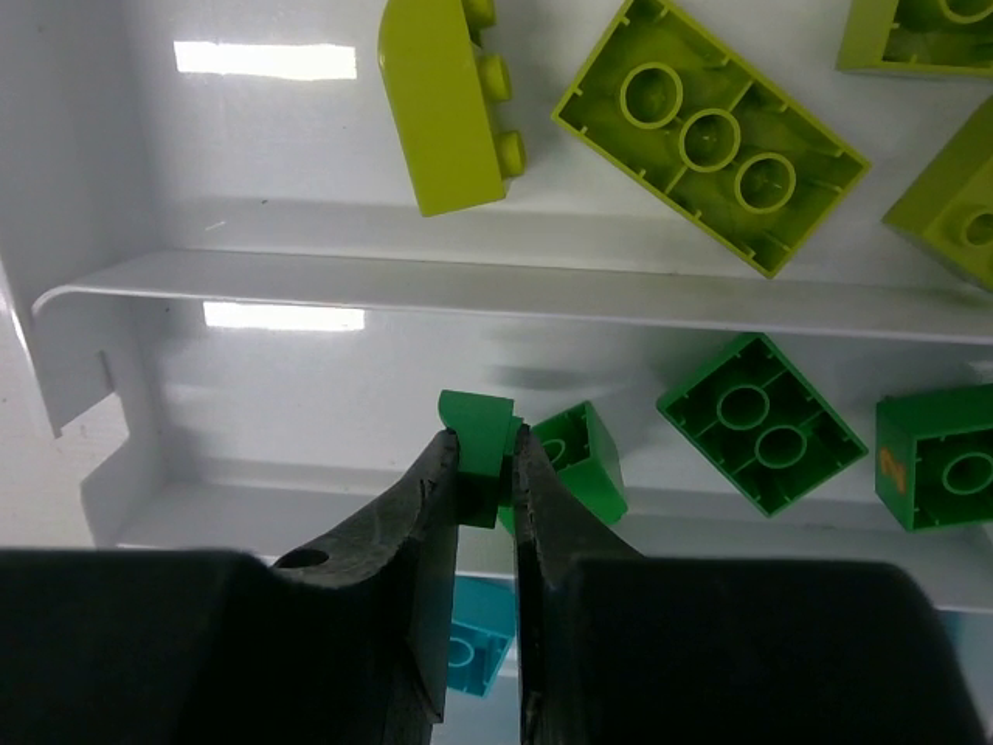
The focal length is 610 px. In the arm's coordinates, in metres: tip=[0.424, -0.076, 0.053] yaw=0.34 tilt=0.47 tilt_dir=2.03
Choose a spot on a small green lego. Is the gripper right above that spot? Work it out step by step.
Small green lego: at (933, 435)
Going straight down, the gripper lands at: (487, 444)
Offset right in the picture ≈ 0.111 m
Offset up in the picture ≈ 0.000 m
Picture right, in the arm's axes = (cos(yaw), sin(yaw)) = (cos(0.34), sin(0.34)) = (0.943, 0.333)
Picture up, in the arm's axes = (-sin(yaw), cos(yaw)) = (-0.333, 0.943)
Move = offset right × picture right + offset up × picture up = 0.111 × (0.943, 0.333) + 0.000 × (-0.333, 0.943) = (0.105, 0.037) m
New position = tip + move = (0.424, -0.076) + (0.105, 0.037) = (0.529, -0.039) m
Distance to move = √(0.105² + 0.037²) = 0.111 m
Lined up (within 0.02 m)? 0.111 ≥ 0.02, so no
